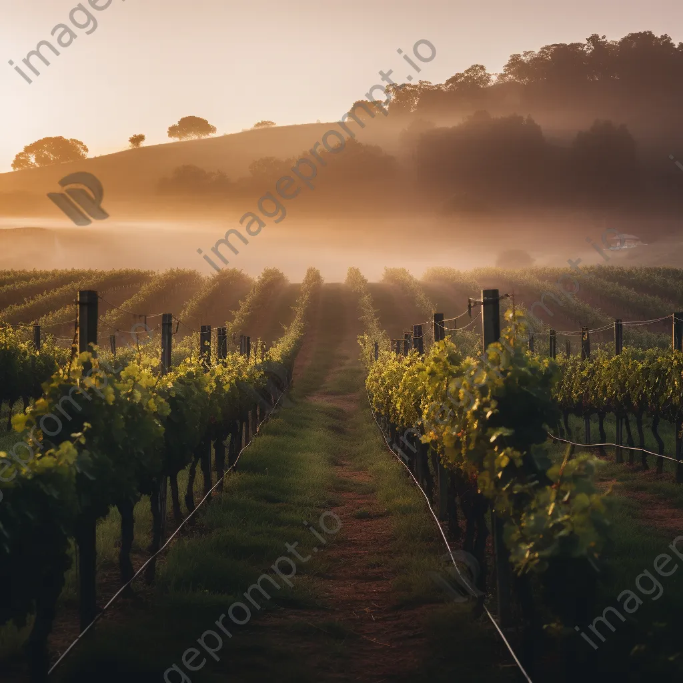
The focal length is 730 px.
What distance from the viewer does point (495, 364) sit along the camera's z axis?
6.96m

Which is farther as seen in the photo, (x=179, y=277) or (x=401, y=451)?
(x=179, y=277)

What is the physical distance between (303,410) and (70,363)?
17.7m

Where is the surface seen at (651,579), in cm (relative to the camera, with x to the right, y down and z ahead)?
(313, 240, 733)

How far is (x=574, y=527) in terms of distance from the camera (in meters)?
4.61

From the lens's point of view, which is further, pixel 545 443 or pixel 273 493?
pixel 273 493

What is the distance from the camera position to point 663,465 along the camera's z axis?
1647cm

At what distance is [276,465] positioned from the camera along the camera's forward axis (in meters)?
14.8

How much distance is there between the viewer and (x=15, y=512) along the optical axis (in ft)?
16.6

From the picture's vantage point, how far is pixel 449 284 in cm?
7125

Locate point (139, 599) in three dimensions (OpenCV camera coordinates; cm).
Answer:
(-209, 267, 754)

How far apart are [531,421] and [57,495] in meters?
4.02

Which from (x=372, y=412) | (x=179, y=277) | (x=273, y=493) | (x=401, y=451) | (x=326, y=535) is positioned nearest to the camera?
(x=326, y=535)

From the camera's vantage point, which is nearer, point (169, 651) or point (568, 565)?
point (568, 565)

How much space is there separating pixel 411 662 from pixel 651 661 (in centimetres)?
242

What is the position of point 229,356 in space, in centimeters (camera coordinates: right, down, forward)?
(-281, 37, 1816)

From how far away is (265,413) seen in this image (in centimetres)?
2206

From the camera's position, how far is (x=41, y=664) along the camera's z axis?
541 centimetres

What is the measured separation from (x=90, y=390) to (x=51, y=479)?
1.60 meters

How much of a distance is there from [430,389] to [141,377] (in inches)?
136

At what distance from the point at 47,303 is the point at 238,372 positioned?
43.3m

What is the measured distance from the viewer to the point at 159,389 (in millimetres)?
9648

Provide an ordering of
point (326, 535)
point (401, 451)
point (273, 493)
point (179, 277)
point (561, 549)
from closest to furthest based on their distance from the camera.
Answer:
point (561, 549) → point (326, 535) → point (273, 493) → point (401, 451) → point (179, 277)
